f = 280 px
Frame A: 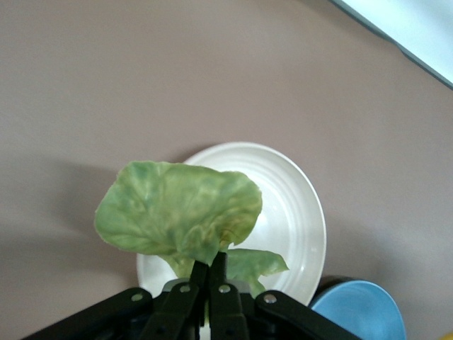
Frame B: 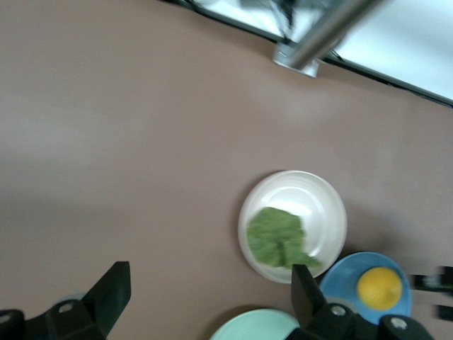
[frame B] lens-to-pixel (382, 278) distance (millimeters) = 465
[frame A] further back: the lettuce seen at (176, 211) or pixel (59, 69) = pixel (59, 69)
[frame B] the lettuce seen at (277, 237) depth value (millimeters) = 480
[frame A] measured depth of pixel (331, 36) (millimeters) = 349
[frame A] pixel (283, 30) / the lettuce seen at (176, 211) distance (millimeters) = 269
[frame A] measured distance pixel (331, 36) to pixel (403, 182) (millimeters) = 231
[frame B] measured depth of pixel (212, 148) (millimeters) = 481
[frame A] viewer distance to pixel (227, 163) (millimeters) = 261
